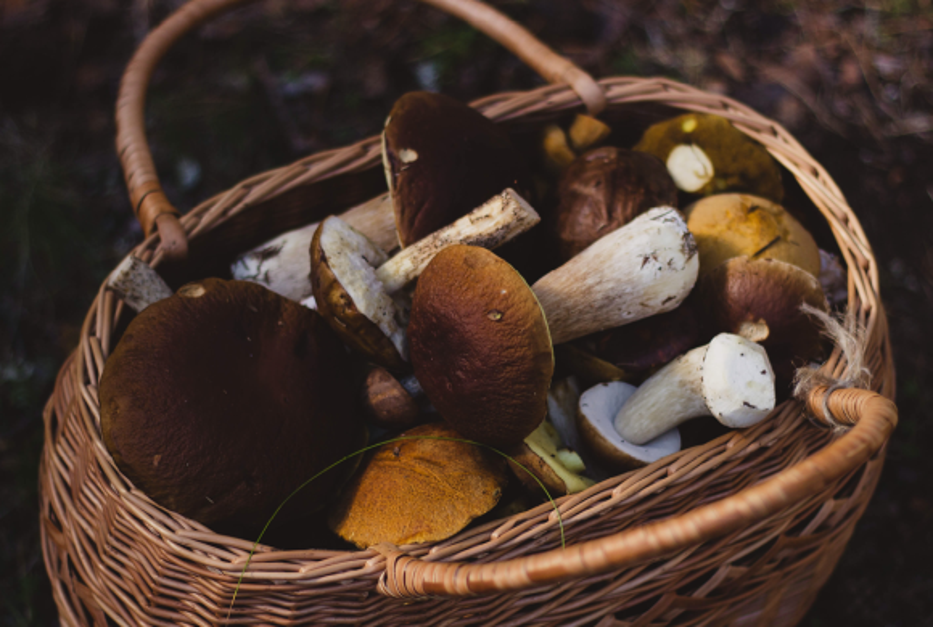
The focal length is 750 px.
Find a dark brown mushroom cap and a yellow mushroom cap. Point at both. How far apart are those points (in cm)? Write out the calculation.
Dark brown mushroom cap: at (229, 404), depth ≈ 34.1 cm
Yellow mushroom cap: at (419, 489), depth ≈ 33.4 cm
Difference in the image plane ≈ 9.4 cm
Depth difference = 34.1 - 33.4 = 0.7 cm
Straight-line distance = sqrt(difference in the image plane^2 + depth difference^2) = sqrt(9.4^2 + 0.7^2) = 9.4 cm
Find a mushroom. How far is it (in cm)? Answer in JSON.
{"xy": [521, 323], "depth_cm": 30.7}
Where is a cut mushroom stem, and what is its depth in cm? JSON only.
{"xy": [380, 277], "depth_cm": 38.1}
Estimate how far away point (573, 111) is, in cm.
47.6
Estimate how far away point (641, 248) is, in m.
0.35
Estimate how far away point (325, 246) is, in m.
0.35
